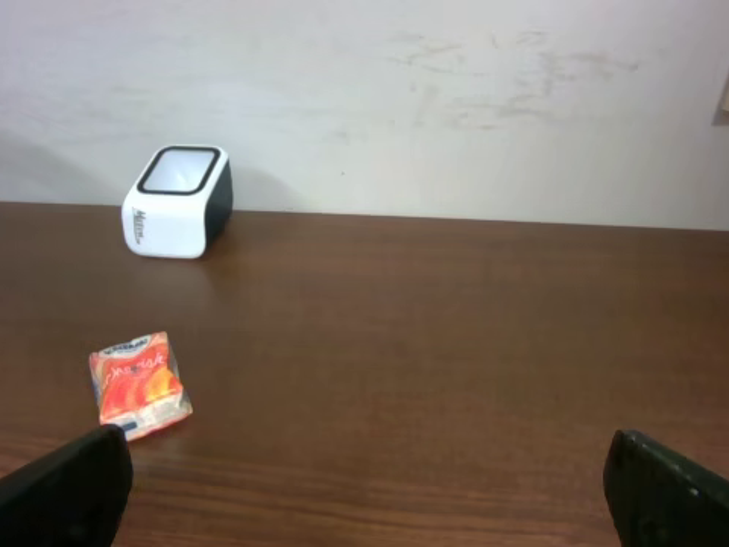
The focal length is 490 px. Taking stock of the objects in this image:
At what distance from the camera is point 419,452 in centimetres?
30.6

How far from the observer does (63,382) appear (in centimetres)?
35.8

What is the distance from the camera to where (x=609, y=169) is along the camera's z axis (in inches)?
22.78

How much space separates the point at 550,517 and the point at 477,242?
0.344m

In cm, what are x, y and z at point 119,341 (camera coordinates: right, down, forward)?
(-20.0, 5.5, 40.1)

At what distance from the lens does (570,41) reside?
516 mm

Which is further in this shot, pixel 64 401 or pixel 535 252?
pixel 535 252

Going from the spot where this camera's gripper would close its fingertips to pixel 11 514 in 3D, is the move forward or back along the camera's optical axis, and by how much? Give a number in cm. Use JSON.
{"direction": "back", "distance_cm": 3.0}

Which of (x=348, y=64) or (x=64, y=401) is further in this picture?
(x=348, y=64)

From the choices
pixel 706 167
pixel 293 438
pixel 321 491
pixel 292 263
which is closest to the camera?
pixel 321 491

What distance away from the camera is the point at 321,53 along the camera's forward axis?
54.5 cm

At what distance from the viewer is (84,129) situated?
2.014ft

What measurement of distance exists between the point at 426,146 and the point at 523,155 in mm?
115

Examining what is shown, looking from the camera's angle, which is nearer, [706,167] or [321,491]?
[321,491]

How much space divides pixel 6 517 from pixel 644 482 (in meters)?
0.095

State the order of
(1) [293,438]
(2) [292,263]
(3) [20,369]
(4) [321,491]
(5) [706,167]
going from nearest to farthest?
(4) [321,491], (1) [293,438], (3) [20,369], (2) [292,263], (5) [706,167]

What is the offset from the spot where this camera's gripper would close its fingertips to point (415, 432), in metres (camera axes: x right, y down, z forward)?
(0.033, 0.068, 0.225)

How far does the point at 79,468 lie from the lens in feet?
0.260

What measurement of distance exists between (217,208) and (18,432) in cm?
29.1

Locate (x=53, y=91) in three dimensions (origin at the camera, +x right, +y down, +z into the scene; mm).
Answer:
(-377, -221, 593)

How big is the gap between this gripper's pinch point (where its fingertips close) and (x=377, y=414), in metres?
0.247

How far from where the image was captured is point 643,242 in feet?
1.874

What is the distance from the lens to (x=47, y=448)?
30.5 centimetres

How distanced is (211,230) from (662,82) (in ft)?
1.684

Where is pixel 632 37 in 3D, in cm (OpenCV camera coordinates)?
(28.1, -24.7, 50.9)

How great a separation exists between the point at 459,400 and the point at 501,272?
0.651 ft

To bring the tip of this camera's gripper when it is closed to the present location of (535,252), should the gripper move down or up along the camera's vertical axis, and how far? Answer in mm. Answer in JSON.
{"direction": "up", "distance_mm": 57}
